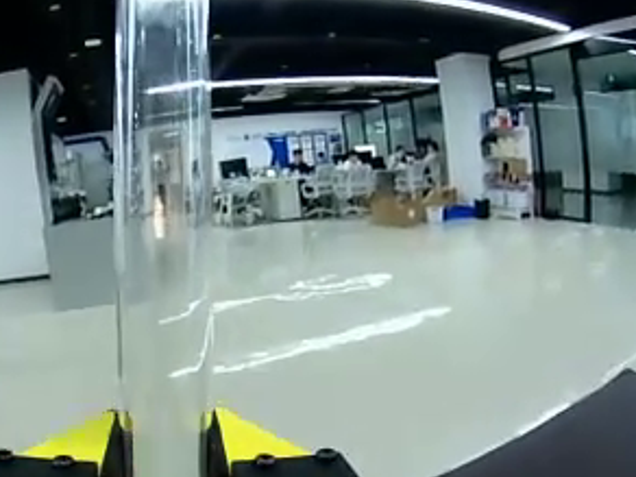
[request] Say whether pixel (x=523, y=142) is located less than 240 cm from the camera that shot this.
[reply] No
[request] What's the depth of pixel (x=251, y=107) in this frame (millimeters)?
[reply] Somewhere near 5239 mm.
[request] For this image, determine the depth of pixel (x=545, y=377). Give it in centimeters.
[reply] Roughly 207.3 cm.
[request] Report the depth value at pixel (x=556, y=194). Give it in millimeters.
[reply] It's about 5238 mm away.
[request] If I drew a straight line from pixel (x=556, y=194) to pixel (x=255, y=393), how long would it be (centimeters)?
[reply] Looks like 473.9 cm.
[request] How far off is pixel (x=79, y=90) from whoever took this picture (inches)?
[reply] Pixel (x=79, y=90) sits about 184.2 in away.
